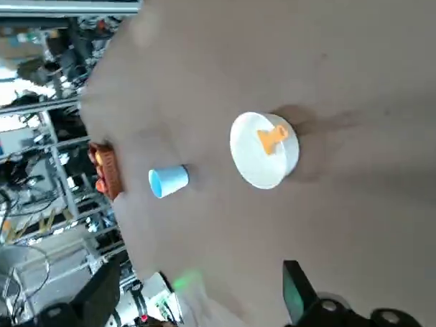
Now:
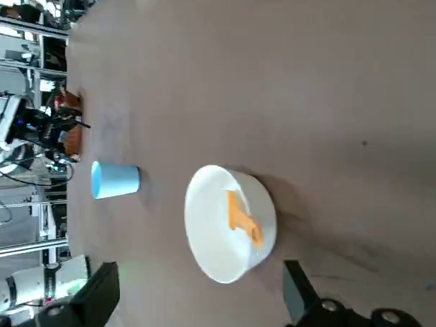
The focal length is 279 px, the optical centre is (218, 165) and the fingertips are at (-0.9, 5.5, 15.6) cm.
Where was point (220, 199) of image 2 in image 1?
[253, 139]
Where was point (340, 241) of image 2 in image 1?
[336, 120]
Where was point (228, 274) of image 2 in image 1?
[274, 179]
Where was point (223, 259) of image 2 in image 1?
[266, 174]
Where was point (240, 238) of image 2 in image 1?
[276, 159]
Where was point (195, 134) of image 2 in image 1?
[220, 110]
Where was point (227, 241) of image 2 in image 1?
[267, 164]
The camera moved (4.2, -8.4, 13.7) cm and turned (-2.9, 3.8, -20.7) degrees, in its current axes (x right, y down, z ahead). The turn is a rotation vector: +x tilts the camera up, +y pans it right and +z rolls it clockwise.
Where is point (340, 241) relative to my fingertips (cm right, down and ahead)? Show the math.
In image 1: (336, 120)
Lens distortion: small
Without the rotation = (336, 120) rotated by (2.9, -3.8, 20.7) degrees = (326, 148)
Shift in y = 148 - 241 = -93 px
Pixels from centre = 148 - 165 = -17 px
Depth = (focal length * move down - pixels from centre * move ahead) / shift = (279 * (-8.4) - (-17) * 13.7) / (-93) = (-2343.6 - (-232.9)) / (-93) = -2110.7 / (-93) = 22.7 cm
Right of the camera = (x - centre x) * depth / focal length = (340 - 218) * 22.7 / 279 = 9.9 cm
Down from the camera = (y - centre y) * depth / focal length = (241 - 165) * 22.7 / 279 = 6.2 cm
Offset = (right, down, depth) - fingertips = (9.9, 6.2, 22.7) - (-0.9, 5.5, 15.6) = (10.8, 0.7, 7.1) cm
Is that point where the fingertips would close? no
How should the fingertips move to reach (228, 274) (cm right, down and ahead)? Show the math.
In image 1: (274, 179)
Lens distortion: small
Without the rotation = (274, 179) rotated by (2.9, -3.8, 20.7) degrees = (249, 180)
Shift in y = 180 - 274 = -94 px
Pixels from centre = 180 - 165 = 15 px
Depth = (focal length * move down - pixels from centre * move ahead) / shift = (279 * (-8.4) - 15 * 13.7) / (-94) = (-2343.6 - 205.5) / (-94) = -2549.1 / (-94) = 27.1 cm
Right of the camera = (x - centre x) * depth / focal length = (228 - 218) * 27.1 / 279 = 1.0 cm
Down from the camera = (y - centre y) * depth / focal length = (274 - 165) * 27.1 / 279 = 10.6 cm
Offset = (right, down, depth) - fingertips = (1.0, 10.6, 27.1) - (-0.9, 5.5, 15.6) = (1.9, 5.1, 11.5) cm
Is that point where the fingertips would close? no
